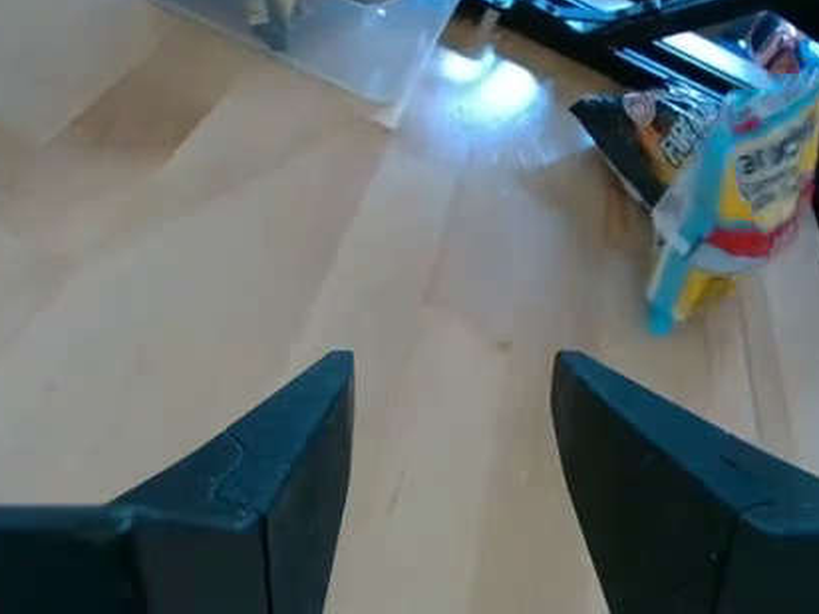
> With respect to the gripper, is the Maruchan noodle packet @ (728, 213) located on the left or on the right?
For the Maruchan noodle packet @ (728, 213), it's right.
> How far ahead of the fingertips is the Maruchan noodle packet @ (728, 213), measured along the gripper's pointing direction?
Around 0.209 m forward.
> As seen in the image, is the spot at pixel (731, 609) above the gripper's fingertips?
No.
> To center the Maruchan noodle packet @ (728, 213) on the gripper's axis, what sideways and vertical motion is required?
It's 0.155 m right and 0.029 m down in the gripper's frame.
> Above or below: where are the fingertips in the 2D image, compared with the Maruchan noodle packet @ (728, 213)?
The fingertips appear below the Maruchan noodle packet @ (728, 213) in the 2D image.
